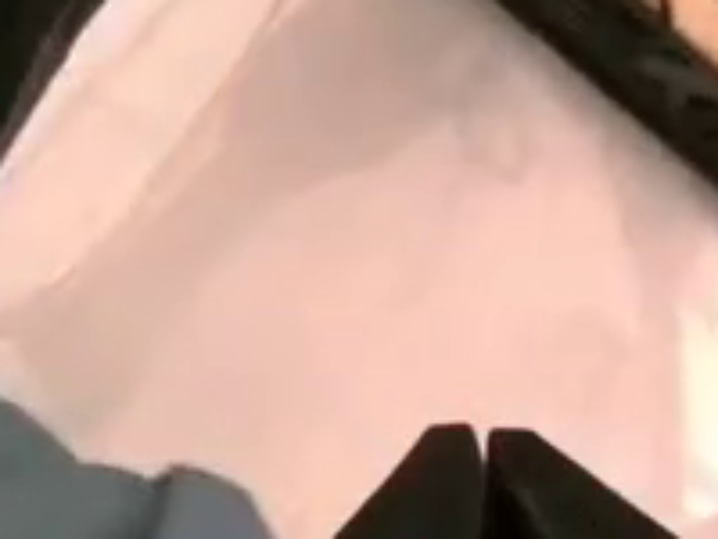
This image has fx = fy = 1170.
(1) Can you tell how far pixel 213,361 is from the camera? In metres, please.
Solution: Looks like 0.348 m.
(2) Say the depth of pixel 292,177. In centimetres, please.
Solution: Looks like 41.1 cm.
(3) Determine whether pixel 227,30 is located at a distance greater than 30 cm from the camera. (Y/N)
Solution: Y
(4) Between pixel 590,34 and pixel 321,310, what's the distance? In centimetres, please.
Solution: Best guess: 24.2 cm.
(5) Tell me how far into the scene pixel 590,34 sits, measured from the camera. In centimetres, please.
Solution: Looks like 55.1 cm.
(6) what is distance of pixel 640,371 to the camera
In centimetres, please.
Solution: 46.3 cm.
